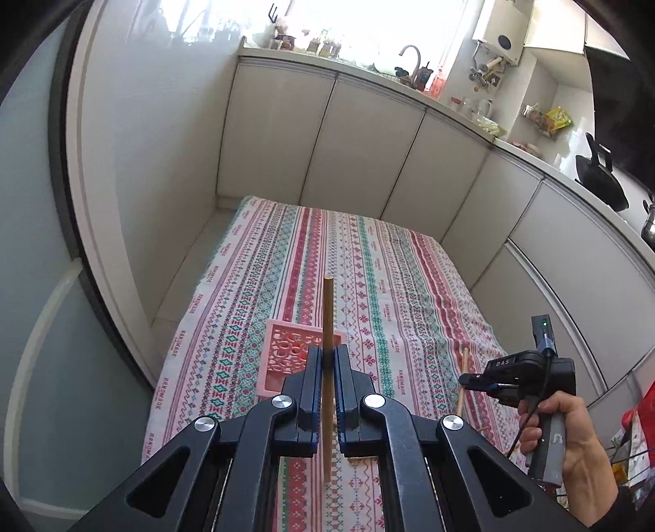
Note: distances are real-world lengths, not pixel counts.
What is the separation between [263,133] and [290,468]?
3.605ft

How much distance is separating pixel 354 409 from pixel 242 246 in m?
0.445

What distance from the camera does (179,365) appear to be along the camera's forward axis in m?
0.261

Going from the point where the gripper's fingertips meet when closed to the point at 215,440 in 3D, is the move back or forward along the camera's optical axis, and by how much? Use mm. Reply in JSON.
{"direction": "back", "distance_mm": 68}

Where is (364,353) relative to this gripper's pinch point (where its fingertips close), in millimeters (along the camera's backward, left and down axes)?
(-235, -52, 63)

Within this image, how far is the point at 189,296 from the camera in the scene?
2.404ft

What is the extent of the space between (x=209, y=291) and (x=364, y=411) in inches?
13.71

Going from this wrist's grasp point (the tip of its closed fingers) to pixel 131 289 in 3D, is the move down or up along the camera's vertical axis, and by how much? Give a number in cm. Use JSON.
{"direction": "up", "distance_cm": 3.2}

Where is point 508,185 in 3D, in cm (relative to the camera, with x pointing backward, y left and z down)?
(-84.4, -79.7, -45.0)

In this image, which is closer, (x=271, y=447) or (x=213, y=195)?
(x=271, y=447)

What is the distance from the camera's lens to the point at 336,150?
0.967m

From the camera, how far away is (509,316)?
2.679 ft

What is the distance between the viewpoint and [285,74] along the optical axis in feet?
2.352

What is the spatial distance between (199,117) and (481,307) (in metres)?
1.327

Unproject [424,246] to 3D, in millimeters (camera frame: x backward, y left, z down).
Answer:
(-692, -277, -120)

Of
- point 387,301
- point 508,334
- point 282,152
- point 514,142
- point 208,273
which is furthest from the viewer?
point 514,142

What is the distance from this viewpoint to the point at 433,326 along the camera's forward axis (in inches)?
18.16

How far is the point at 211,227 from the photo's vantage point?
3.322ft

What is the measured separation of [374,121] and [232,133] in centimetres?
60.2

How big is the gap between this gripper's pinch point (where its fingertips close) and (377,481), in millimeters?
226

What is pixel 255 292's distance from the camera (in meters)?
0.391

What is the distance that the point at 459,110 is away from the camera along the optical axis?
117.8cm

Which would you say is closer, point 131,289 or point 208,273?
point 131,289

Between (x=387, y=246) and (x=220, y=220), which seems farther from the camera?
(x=220, y=220)

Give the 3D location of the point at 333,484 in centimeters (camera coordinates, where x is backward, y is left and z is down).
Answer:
(-21.8, -0.4, 21.9)

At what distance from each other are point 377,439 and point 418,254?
63.5 centimetres

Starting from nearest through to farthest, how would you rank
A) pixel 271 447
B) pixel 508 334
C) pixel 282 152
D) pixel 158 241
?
pixel 271 447 → pixel 158 241 → pixel 508 334 → pixel 282 152
